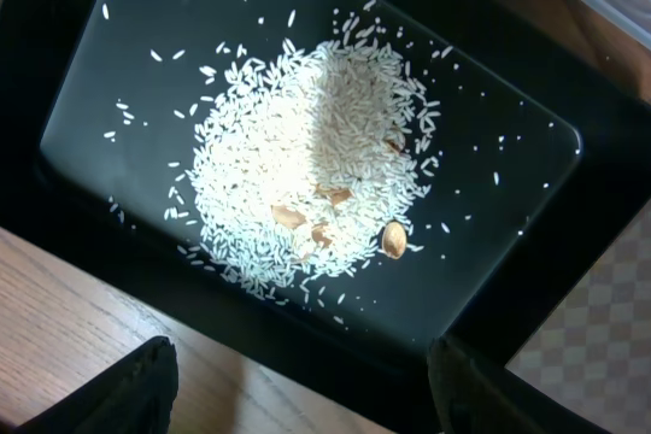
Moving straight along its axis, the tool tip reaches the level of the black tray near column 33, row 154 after 12.9 cm.
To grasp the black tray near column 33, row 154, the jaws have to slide left.
